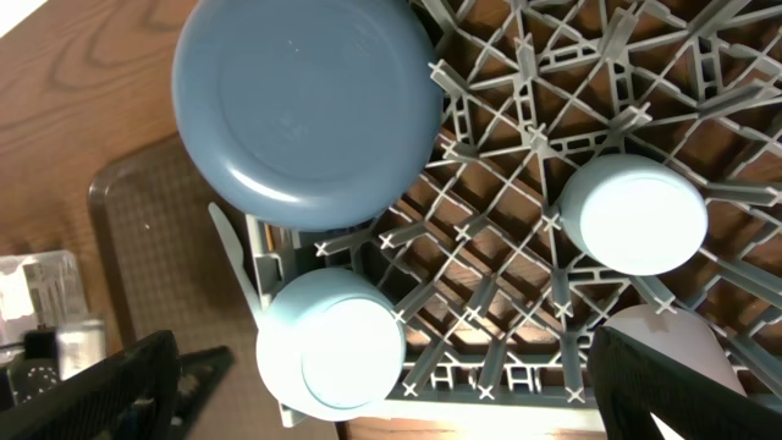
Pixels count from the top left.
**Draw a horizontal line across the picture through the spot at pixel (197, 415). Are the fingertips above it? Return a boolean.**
True

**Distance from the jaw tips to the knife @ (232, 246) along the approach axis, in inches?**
Approximately 12.2in

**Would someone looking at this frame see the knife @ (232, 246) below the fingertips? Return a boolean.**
False

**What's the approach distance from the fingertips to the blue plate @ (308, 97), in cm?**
Approximately 18.4cm

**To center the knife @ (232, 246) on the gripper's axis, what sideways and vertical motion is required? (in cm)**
17.2cm left, 13.8cm down

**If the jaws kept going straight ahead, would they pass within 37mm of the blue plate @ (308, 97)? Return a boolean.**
False

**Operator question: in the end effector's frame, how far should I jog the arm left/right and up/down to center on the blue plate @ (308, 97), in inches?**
2.0in left, 1.5in up

